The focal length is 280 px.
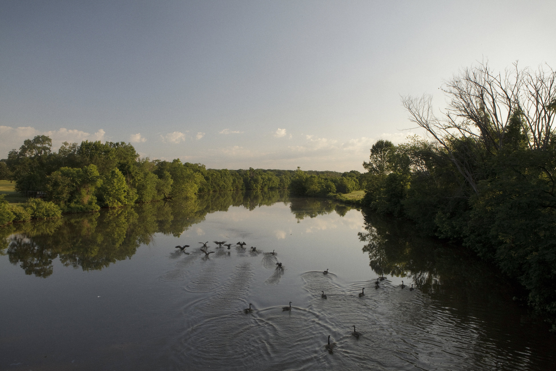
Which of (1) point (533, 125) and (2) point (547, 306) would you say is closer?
(2) point (547, 306)

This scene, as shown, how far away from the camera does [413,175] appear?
2795cm

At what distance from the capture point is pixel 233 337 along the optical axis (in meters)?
9.14

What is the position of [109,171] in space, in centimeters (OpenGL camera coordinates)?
(-3229, 260, -5322)

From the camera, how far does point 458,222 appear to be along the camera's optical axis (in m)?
20.4

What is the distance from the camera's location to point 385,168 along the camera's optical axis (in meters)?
55.7

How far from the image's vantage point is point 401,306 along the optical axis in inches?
458

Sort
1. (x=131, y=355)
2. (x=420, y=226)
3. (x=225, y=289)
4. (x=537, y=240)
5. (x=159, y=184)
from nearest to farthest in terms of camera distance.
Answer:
(x=131, y=355), (x=537, y=240), (x=225, y=289), (x=420, y=226), (x=159, y=184)

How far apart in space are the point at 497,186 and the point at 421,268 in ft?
25.7

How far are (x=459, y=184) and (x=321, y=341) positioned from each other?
19496 millimetres

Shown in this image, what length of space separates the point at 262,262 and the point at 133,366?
34.0 ft

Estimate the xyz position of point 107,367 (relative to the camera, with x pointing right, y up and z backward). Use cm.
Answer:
(-481, -515, -784)

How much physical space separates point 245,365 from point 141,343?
146 inches

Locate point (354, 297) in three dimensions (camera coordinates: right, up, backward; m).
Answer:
(3.42, -5.03, -12.47)

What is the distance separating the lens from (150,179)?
57.9 metres

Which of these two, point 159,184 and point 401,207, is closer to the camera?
point 401,207

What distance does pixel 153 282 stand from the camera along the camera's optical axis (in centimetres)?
1440

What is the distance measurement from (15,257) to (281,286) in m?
19.2

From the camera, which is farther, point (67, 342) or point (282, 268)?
point (282, 268)

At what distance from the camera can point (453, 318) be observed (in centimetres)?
1057

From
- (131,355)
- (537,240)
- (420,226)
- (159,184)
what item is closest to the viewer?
(131,355)

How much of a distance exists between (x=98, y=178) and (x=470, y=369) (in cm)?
4816

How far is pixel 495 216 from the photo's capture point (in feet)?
40.7
